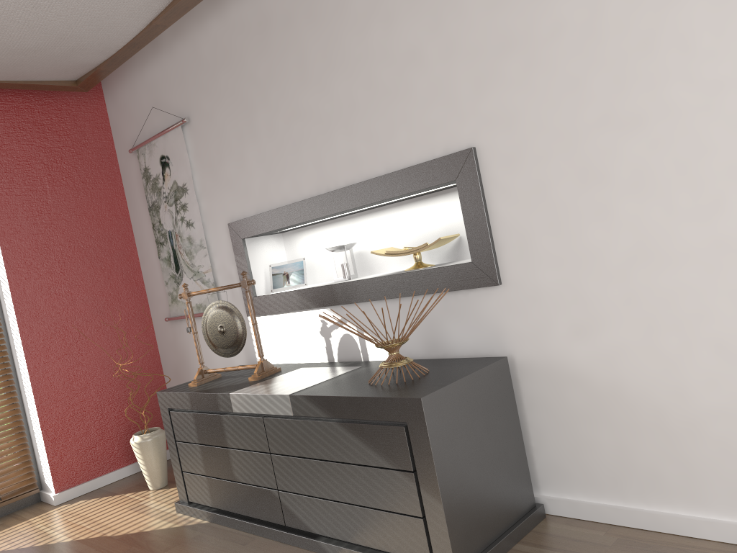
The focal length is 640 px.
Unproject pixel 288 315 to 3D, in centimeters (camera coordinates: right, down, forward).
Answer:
(-41, 20, 322)

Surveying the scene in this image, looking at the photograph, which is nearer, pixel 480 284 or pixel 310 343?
pixel 480 284

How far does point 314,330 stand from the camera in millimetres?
3105

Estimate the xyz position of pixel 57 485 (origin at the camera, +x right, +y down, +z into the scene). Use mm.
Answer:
(-1800, 1209, 3691)

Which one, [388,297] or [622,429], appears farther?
[388,297]

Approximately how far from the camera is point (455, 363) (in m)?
2.36

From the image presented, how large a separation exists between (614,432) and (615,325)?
1.20 ft

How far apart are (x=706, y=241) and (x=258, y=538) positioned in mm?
2026

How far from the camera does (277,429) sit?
2483mm

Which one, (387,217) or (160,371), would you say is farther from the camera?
(160,371)

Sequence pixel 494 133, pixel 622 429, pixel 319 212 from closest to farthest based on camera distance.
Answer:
1. pixel 622 429
2. pixel 494 133
3. pixel 319 212

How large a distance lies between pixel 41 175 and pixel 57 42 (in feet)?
3.52

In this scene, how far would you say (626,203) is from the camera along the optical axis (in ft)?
6.50

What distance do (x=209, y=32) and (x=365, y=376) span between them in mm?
2014

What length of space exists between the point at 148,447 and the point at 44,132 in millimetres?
1998

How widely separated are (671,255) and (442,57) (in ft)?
3.51

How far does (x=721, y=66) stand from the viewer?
1.75 m

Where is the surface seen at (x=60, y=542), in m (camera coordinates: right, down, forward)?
(-1.48, 1.28, 3.06)

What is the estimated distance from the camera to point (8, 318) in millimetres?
3736

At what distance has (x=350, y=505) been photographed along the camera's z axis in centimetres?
226

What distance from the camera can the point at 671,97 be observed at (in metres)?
1.84

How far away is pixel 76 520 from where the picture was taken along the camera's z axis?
3326 mm

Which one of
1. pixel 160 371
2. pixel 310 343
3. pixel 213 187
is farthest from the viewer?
pixel 160 371
